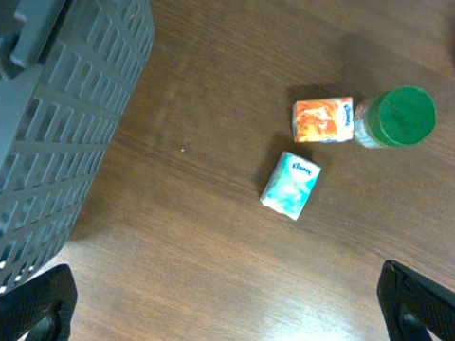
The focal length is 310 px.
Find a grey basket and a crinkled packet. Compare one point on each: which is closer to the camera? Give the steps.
Grey basket: pixel (8, 207), depth ≈ 20.9 cm
Crinkled packet: pixel (292, 181), depth ≈ 39.0 cm
Depths: 20.9 < 39.0
Closer to the camera: grey basket
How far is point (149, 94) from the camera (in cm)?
41.2
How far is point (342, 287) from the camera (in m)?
0.43
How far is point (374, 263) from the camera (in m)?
0.43
